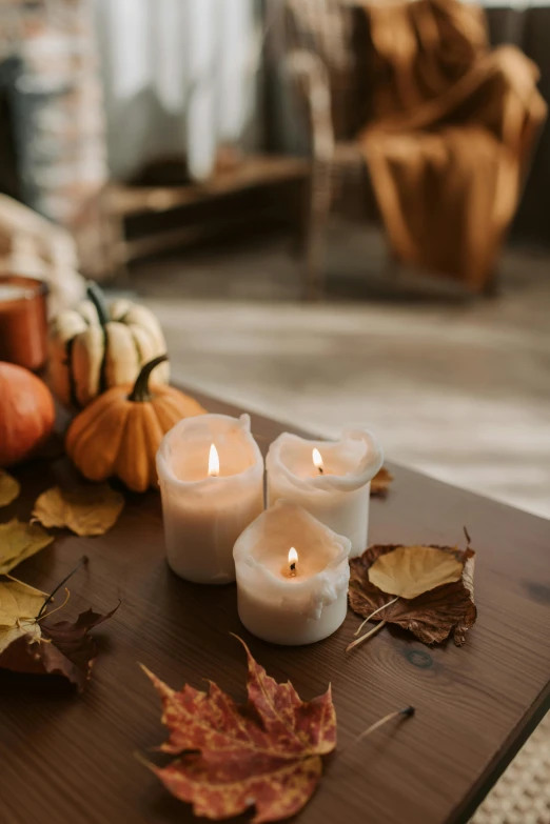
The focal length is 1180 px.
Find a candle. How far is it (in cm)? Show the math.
Location: (208, 493)
Endpoints: (199, 581), (216, 415)
Apparent size = sqrt((216 - 199)^2 + (581 - 415)^2) = 167 px
Real size: about 10.6 cm
Distance = focal length * real size / apparent size = 1180 * 10.6 / 167 = 74.9 cm
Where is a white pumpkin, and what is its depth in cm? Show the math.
Location: (102, 347)
Endpoints: (48, 375), (156, 320)
Apparent size = sqrt((156 - 48)^2 + (375 - 320)^2) = 121 px
Real size: about 9.6 cm
Distance = focal length * real size / apparent size = 1180 * 9.6 / 121 = 93.6 cm
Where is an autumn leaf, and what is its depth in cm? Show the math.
Location: (418, 608)
Endpoints: (350, 584), (474, 604)
Apparent size = sqrt((474 - 350)^2 + (604 - 584)^2) = 126 px
Real size: about 7.8 cm
Distance = focal length * real size / apparent size = 1180 * 7.8 / 126 = 73.0 cm
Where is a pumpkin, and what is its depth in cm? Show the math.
Location: (128, 430)
Endpoints: (81, 471), (175, 388)
Apparent size = sqrt((175 - 81)^2 + (471 - 388)^2) = 125 px
Real size: about 9.0 cm
Distance = focal length * real size / apparent size = 1180 * 9.0 / 125 = 85.0 cm
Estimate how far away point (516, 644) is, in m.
0.703
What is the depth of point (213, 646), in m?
0.705
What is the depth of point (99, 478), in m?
0.853
